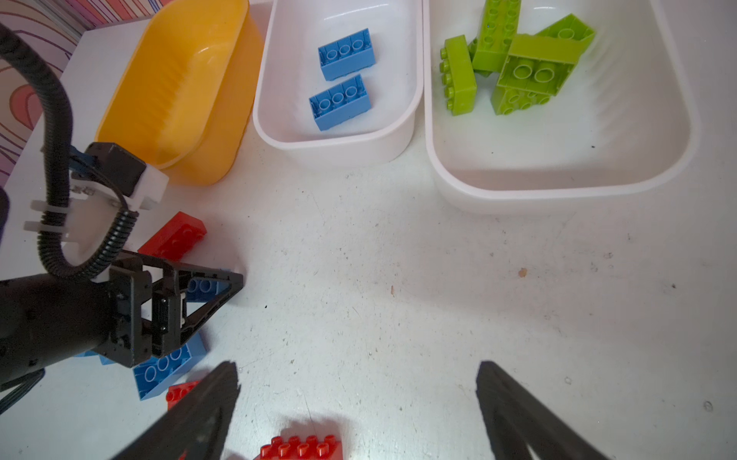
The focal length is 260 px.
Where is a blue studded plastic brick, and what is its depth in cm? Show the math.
Location: (346, 56)
Endpoints: (320, 65), (372, 46)
Size in pixels = √((372 - 320)² + (65 - 46)²) = 55 px
True size ≈ 6.4 cm
Distance = focal length · true size / size in pixels = 260 · 6.4 / 55 = 30.3 cm
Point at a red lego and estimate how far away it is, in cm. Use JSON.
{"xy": [172, 242], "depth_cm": 28.5}
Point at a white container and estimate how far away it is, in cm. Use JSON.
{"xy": [367, 141], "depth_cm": 21.6}
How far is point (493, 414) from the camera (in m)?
0.086
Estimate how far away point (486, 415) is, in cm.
9.2
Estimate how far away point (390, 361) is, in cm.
22.2
